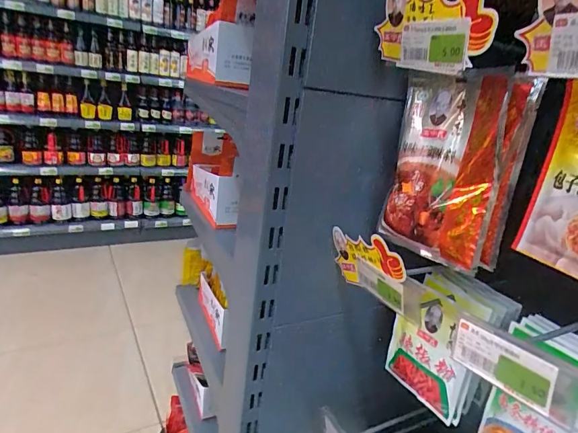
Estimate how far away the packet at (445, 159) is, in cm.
43.1
